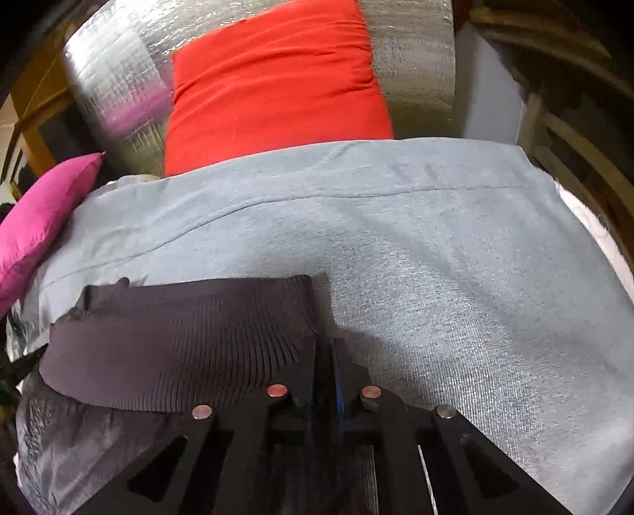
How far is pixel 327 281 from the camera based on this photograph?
0.149 metres

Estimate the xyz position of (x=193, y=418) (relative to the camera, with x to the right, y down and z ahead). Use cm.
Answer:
(-4.0, 4.4, 6.0)

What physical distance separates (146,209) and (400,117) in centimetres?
51.7

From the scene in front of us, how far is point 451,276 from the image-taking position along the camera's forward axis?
0.134 meters

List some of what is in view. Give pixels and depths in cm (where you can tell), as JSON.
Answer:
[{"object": "silver quilted backrest", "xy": [111, 79]}, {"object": "red cushion", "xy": [274, 87], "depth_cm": 26.9}, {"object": "grey cloth", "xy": [436, 258], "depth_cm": 14.4}]

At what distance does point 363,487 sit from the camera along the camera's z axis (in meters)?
0.077

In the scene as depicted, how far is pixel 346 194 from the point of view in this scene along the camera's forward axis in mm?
194

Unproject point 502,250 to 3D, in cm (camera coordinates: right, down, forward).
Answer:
(12.9, -2.0, 13.7)

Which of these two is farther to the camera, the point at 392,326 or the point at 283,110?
the point at 283,110

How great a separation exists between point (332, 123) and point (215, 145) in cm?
17.2

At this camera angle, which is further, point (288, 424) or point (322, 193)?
point (322, 193)

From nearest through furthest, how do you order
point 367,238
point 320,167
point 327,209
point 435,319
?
point 435,319, point 367,238, point 327,209, point 320,167

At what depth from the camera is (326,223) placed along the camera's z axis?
17.7 centimetres

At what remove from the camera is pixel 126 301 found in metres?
0.156

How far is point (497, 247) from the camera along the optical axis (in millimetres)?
140

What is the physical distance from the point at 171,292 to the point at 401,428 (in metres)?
0.179

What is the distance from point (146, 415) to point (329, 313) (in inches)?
4.94

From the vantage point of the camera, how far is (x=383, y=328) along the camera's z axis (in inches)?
4.88
